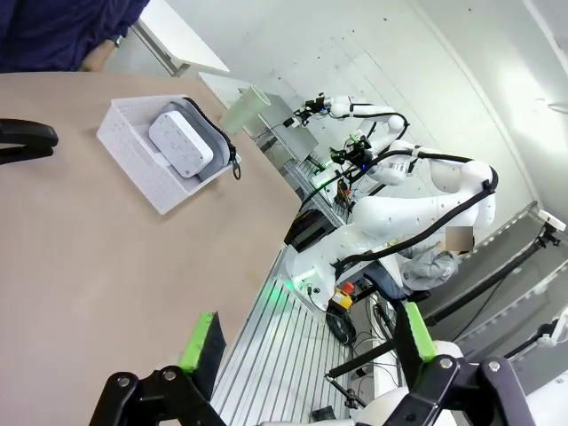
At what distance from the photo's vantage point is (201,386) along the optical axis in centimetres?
9.9

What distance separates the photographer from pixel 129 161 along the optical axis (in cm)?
48.7

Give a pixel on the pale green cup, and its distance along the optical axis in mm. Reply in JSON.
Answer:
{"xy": [245, 111], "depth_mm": 945}

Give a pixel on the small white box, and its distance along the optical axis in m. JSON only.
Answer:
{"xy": [181, 144], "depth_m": 0.602}

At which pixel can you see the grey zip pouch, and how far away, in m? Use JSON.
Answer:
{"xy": [218, 145], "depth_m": 0.654}

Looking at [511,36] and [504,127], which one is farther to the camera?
[504,127]

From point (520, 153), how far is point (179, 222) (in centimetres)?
431.8

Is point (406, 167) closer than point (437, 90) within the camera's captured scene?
Yes

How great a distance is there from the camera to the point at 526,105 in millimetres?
2625

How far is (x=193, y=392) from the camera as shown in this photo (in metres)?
0.086

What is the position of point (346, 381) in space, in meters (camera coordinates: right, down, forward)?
(0.167, 0.453, 0.875)

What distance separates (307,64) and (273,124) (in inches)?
77.89

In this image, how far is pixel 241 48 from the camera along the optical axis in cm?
365.9

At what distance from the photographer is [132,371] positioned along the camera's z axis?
311mm

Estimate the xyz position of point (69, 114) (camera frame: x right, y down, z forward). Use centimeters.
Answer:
(-38.8, -20.1, 44.6)

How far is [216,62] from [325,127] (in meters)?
2.363

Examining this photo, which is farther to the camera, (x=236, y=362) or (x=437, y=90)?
(x=437, y=90)

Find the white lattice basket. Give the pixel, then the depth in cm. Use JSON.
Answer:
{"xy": [142, 164], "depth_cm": 48.1}

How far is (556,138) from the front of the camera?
247.3cm

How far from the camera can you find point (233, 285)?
22.38 inches

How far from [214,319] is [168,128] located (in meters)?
0.560

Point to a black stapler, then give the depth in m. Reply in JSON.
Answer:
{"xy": [22, 140], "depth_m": 0.293}
